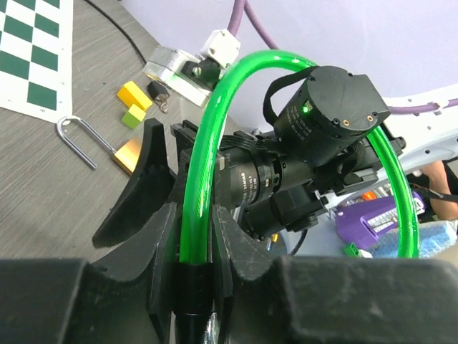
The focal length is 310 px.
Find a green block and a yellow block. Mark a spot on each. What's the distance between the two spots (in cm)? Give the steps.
Green block: pixel (133, 117), depth ≈ 48.0 cm
Yellow block: pixel (131, 94), depth ≈ 49.8 cm
Gap in the image plane ≈ 4.1 cm
Depth gap = 49.8 - 48.0 = 1.8 cm
Total distance = √(gap in the image plane² + depth gap²) = √(4.1² + 1.8²) = 4.5 cm
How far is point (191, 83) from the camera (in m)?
0.202
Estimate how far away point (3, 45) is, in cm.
40.6
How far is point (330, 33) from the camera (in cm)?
63.1
